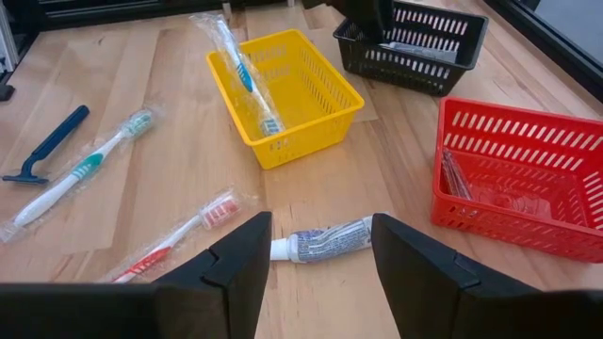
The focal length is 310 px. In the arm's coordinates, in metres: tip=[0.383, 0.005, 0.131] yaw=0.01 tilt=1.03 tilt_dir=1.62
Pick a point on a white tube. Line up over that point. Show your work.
White tube: pixel (325, 240)
Spot straight below the gripper: (324, 319)
Offset right in the picture ≈ 0.003 m
Offset up in the picture ≈ 0.052 m
Picture right, in the arm's axes = (cos(yaw), sin(yaw)) = (cos(0.01), sin(0.01)) = (1.000, 0.010)
Picture up, in the arm's axes = (-sin(yaw), cos(yaw)) = (-0.010, 1.000)
Move = offset right × picture right + offset up × picture up = 0.003 × (1.000, 0.010) + 0.052 × (-0.010, 1.000) = (0.002, 0.052) m
New position = tip + move = (0.383, 0.005) + (0.002, 0.052) = (0.385, 0.057) m
Distance to move = √(0.002² + 0.052²) = 0.052 m
Lined up already (within 0.02 m)? 0.052 ≥ 0.02, so no
